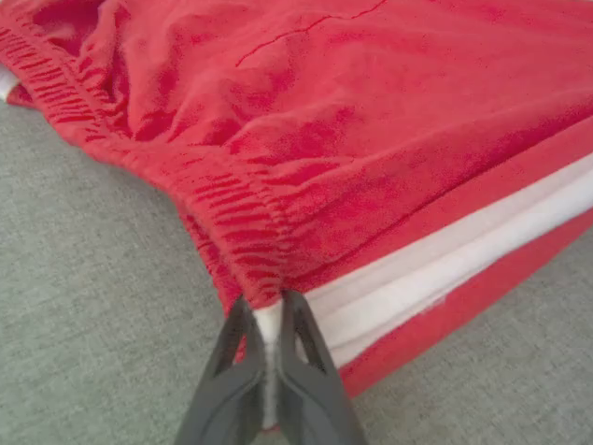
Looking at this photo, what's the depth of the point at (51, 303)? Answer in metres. About 0.132 metres
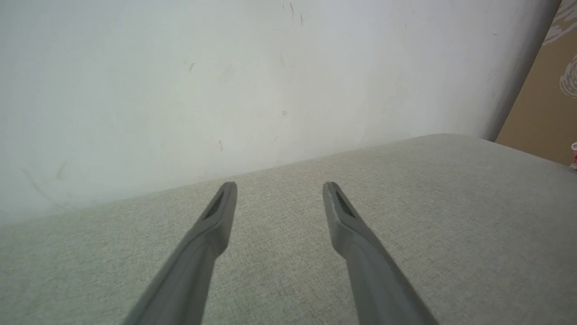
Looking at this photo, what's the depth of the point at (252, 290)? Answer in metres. About 0.136 metres
